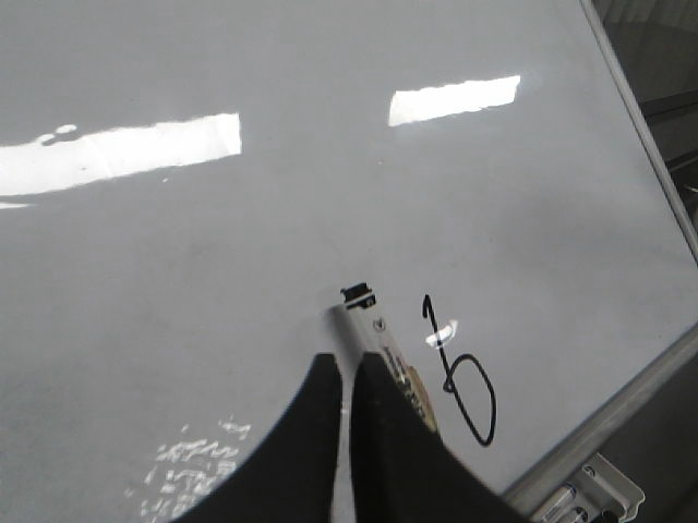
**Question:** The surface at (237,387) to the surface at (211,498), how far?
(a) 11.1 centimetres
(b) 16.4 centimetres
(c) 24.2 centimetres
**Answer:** (b)

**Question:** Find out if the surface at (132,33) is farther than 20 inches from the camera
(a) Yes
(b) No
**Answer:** (b)

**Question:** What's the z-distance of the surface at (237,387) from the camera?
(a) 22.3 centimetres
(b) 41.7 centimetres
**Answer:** (a)

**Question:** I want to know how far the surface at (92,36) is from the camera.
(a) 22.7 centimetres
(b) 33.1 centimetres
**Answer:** (a)

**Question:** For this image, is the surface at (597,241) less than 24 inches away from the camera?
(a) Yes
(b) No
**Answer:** (a)

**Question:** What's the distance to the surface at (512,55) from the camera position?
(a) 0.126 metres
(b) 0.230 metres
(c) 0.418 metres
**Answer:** (c)

